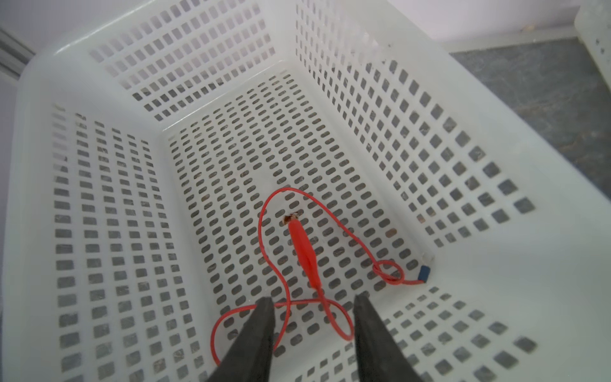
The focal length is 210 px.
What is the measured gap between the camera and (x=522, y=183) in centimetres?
10.0

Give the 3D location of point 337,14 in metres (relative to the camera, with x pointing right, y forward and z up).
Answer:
(0.022, 0.168, 0.127)

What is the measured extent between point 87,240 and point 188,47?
192 mm

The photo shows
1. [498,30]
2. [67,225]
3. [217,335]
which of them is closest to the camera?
[67,225]

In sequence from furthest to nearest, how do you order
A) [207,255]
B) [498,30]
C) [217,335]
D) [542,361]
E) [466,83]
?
1. [498,30]
2. [207,255]
3. [217,335]
4. [466,83]
5. [542,361]

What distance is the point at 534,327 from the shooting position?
0.087m

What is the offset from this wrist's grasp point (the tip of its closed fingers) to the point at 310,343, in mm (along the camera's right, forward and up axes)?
(2, 76, -64)

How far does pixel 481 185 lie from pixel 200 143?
0.265 metres

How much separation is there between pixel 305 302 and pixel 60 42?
301mm

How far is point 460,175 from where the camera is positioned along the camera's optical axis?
12.8 cm

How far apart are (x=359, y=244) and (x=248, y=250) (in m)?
0.103

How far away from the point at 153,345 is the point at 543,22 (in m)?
0.489

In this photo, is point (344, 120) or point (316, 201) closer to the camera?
point (316, 201)

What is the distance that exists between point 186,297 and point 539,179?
0.244 m

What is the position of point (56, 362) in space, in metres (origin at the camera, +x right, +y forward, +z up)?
(-0.128, 0.108, -0.082)

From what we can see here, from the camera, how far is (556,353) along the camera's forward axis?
2.95 inches

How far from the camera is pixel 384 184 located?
0.196m

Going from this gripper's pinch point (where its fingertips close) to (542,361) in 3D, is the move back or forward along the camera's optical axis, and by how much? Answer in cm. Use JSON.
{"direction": "back", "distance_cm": 1.8}

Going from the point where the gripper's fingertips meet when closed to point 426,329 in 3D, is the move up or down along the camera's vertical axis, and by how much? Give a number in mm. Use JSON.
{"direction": "down", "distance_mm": 26}

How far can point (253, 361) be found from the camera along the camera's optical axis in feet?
0.210

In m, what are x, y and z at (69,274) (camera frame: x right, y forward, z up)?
(-0.146, 0.130, -0.049)

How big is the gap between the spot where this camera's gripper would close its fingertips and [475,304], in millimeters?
98

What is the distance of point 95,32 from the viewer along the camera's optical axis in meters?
0.191

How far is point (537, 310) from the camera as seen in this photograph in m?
0.091

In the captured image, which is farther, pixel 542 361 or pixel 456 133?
pixel 456 133

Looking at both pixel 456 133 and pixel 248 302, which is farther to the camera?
pixel 248 302

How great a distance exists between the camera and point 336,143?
0.224 meters
